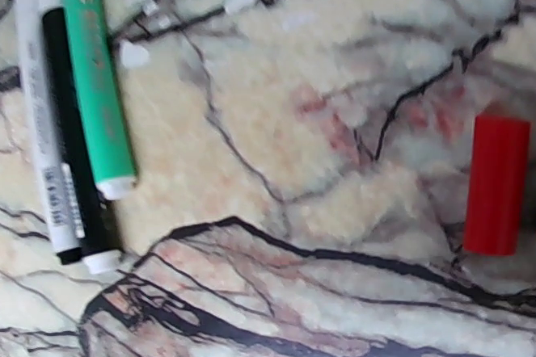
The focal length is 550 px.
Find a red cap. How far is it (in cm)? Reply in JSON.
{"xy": [499, 184], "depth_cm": 14.2}
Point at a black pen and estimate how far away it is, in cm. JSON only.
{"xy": [71, 132], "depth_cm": 19.6}
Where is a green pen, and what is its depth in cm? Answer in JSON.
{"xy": [99, 73], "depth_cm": 19.5}
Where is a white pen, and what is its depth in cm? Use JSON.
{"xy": [43, 98], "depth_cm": 20.2}
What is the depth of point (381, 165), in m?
0.168
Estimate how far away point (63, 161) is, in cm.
19.7
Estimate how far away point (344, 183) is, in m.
0.172
